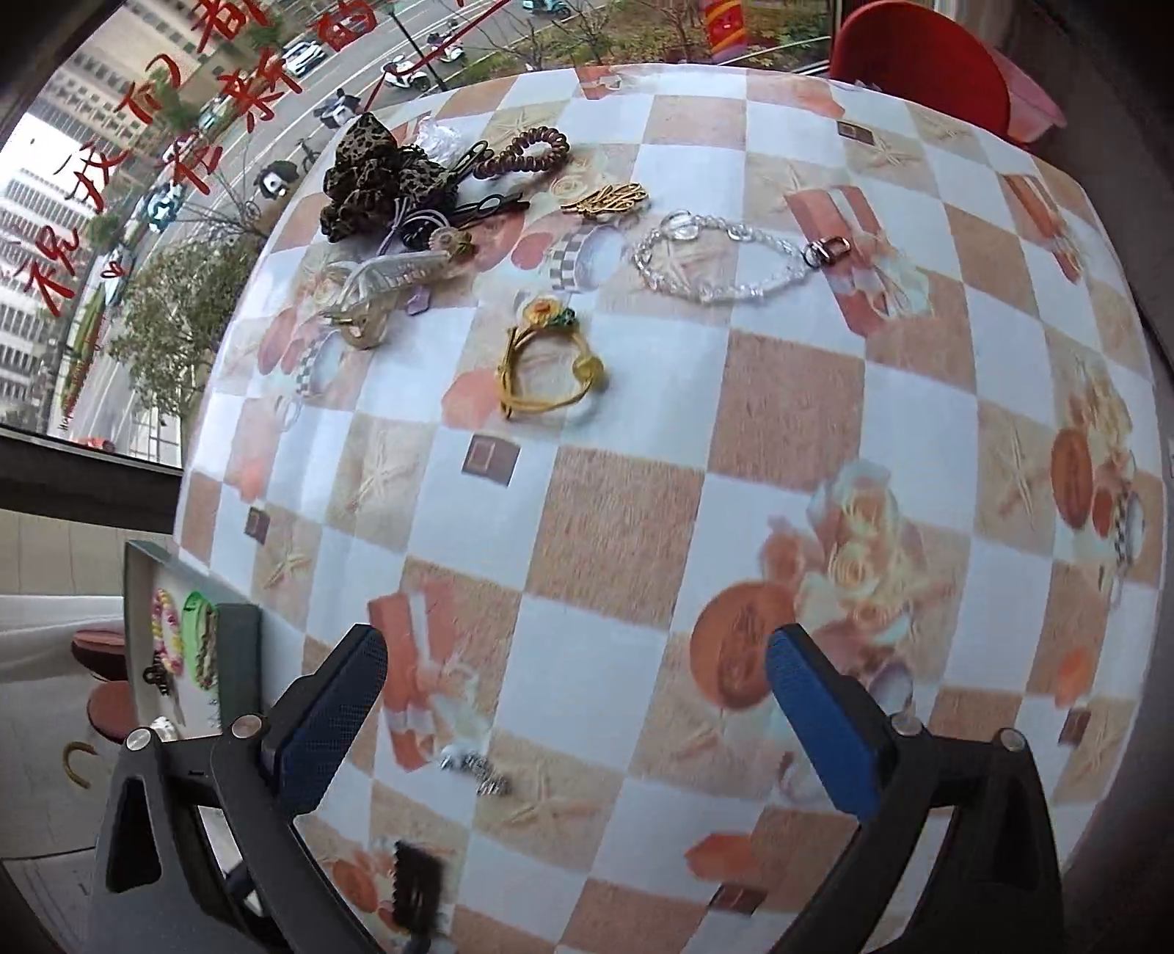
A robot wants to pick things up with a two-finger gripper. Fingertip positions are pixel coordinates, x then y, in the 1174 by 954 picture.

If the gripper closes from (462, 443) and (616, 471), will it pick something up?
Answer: No

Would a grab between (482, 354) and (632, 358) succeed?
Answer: Yes

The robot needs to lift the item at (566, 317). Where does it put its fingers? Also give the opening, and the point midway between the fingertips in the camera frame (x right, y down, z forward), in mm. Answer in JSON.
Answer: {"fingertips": [[485, 354], [629, 357]], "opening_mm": 71, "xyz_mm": [-10, -68, 200]}

